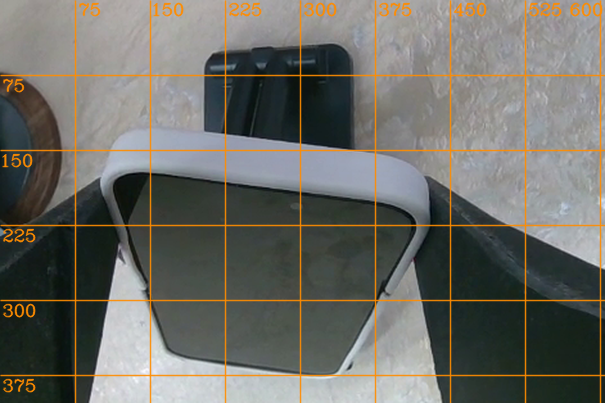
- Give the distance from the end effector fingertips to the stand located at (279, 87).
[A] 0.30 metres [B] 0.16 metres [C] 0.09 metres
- [C] 0.09 metres
